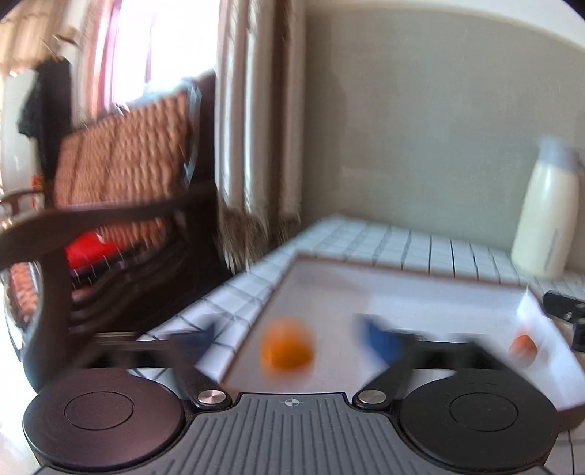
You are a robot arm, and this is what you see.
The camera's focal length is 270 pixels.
Guess how far the dark wooden chair at (121, 164) is from the lens. I need it in centimetres.
80.9 centimeters
How far is the dark wooden chair at (121, 164) located from the flat tray at (366, 261)? I need it in centimetres.
91.5 centimeters
Let me check the distance from the surface at (179, 430) to the surface at (159, 161). I need it in centimetres.
79.0 centimeters
i need the depth for the flat tray at (366, 261)
I need it in centimetres.
32.8 centimeters
How far into the scene is the surface at (377, 159), counting from the camera? I need it in centimetres.
59.0 centimeters
the depth at the surface at (418, 48)? I need it in centimetres.
44.4 centimeters
Roughly how far is the surface at (427, 107) from the surface at (377, 159) in the actual scene? I need it in centimetres.
17.8 centimeters
